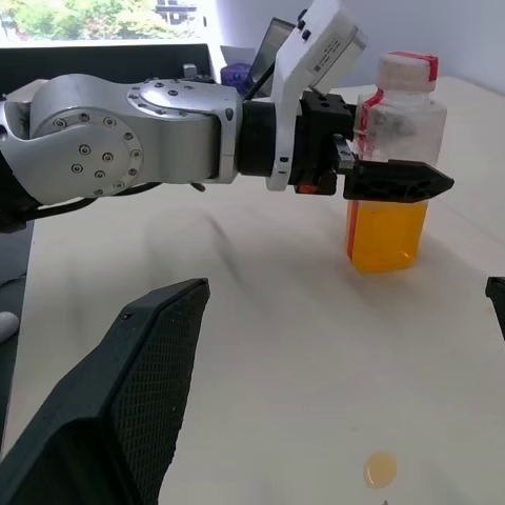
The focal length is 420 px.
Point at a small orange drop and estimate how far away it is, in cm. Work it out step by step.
Pixel: (381, 467)
Endpoints: (364, 469), (397, 469)
Span in pixels = 397 - 364 = 33 px
Physical span ≈ 1.7 cm
Distance = focal length · physical span / span in pixels = 420 · 1.7 / 33 = 21.6 cm
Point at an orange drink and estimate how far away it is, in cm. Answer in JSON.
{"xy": [386, 233], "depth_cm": 32.1}
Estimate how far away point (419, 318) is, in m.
0.309
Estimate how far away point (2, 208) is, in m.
0.239
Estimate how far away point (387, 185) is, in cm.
27.7
